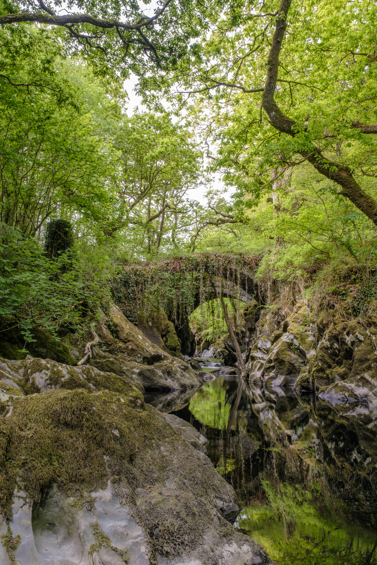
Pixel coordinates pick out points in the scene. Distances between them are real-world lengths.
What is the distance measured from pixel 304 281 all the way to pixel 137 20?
11.3 meters

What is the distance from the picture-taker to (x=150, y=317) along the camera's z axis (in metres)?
16.5

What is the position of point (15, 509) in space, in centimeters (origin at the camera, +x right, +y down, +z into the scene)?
(-89, 116, 151)

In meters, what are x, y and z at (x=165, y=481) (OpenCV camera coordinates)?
(-0.19, 1.59, 2.36)

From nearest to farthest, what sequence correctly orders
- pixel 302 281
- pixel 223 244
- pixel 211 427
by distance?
1. pixel 211 427
2. pixel 302 281
3. pixel 223 244

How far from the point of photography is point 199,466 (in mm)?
2779

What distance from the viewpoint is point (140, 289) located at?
1606cm

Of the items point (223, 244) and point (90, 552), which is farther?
point (223, 244)

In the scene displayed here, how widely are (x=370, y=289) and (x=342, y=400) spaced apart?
3.47m

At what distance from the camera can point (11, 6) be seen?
4930 mm

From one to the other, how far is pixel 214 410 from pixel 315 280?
7.33 m

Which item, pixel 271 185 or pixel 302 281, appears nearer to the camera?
pixel 271 185

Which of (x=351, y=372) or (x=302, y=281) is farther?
(x=302, y=281)

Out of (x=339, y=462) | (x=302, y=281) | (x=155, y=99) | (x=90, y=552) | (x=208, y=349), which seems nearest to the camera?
(x=90, y=552)

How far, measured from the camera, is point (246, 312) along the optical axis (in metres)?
19.7

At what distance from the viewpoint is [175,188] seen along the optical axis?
637 inches

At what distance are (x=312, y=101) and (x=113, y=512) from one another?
9.66m

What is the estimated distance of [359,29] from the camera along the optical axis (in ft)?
22.7

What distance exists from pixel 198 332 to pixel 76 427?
31.8 m

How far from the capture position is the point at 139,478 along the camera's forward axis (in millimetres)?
2186

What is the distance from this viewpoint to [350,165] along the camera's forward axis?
7316 millimetres

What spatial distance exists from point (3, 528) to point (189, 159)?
15.2 m

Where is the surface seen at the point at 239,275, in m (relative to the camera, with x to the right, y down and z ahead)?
(2.84, -0.40, 16.56)
